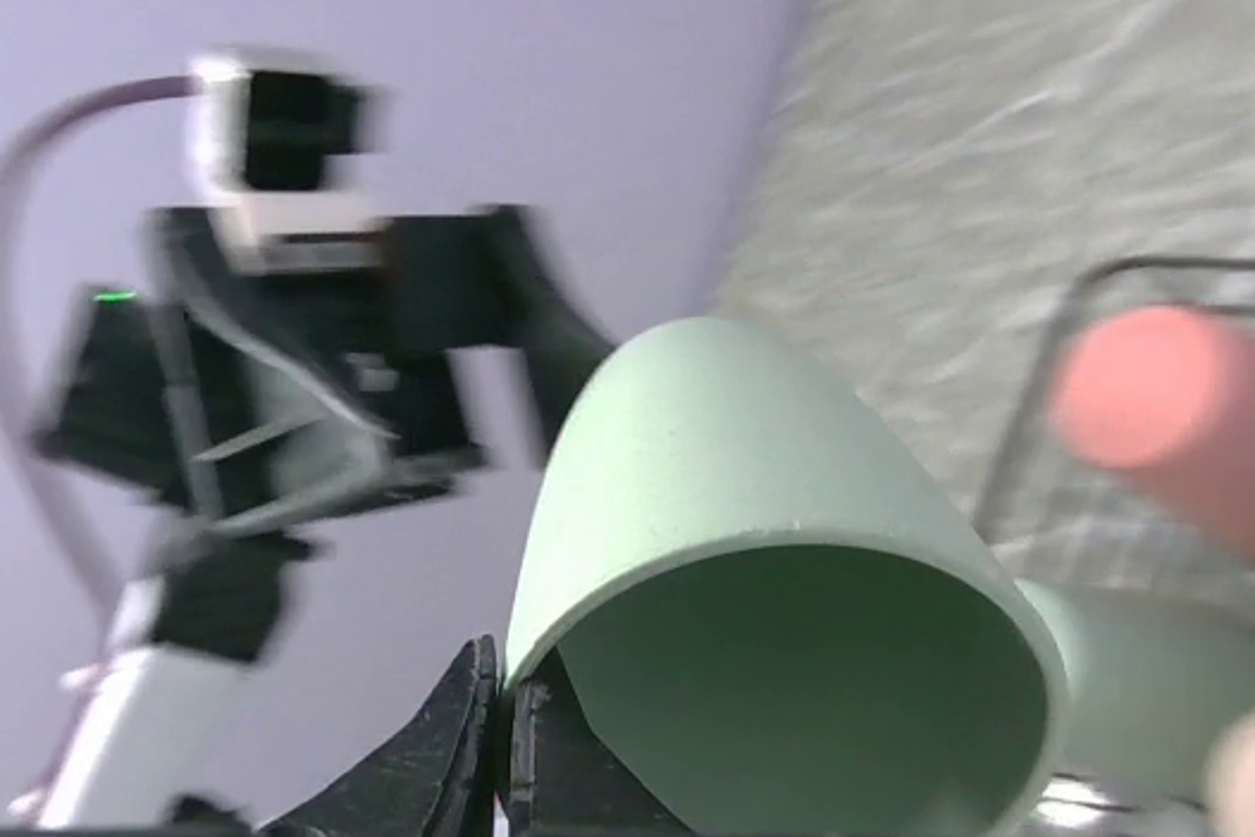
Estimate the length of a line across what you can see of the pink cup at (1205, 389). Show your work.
Actual size ≈ 6.8 cm
Edge pixels: (1160, 504), (1231, 324)
Apparent size = √((1231 - 1160)² + (504 - 324)²) = 193 px
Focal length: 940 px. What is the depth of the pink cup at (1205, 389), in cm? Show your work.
Depth = focal length × actual size / apparent size = 940 × 6.8 / 193 = 33.1 cm
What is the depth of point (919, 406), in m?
0.624
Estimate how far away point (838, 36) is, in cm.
78.7
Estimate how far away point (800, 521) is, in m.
0.112
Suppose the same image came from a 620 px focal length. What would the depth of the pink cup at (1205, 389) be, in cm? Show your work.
Depth = focal length × actual size / apparent size = 620 × 6.8 / 193 = 21.8 cm
